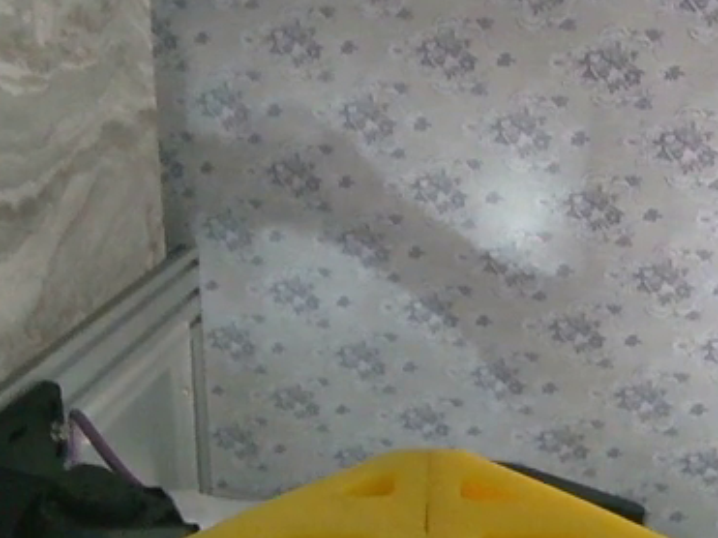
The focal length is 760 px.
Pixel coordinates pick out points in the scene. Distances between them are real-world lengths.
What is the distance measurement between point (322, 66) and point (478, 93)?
0.440 ft

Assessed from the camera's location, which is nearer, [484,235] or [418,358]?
[484,235]

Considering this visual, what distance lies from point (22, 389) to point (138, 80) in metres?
0.241

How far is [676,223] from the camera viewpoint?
0.604 meters

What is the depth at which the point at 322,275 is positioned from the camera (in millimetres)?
710

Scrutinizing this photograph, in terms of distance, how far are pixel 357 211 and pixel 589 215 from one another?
0.658 feet

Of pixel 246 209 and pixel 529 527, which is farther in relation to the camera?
pixel 246 209

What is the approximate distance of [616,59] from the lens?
1.855ft

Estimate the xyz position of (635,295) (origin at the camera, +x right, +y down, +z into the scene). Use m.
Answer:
(0.237, 0.022, 0.637)

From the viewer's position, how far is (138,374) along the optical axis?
2.155 feet

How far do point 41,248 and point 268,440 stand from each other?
1.194 ft

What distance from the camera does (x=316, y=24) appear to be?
618mm

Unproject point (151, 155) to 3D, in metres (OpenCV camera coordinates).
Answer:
(-0.168, -0.093, 0.626)

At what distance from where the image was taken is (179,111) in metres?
0.683

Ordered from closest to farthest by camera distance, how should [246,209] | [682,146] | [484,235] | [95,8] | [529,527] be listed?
[529,527] < [95,8] < [682,146] < [484,235] < [246,209]

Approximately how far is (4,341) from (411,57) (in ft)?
1.181

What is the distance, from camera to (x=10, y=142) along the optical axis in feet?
1.536

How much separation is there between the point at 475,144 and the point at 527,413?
0.261 metres

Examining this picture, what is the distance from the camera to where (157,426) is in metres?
0.704

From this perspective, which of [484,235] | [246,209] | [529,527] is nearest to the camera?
[529,527]

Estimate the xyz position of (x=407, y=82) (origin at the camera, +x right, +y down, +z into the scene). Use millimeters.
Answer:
(40, -154, 617)

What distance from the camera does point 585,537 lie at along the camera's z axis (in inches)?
2.75

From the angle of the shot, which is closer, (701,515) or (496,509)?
(496,509)
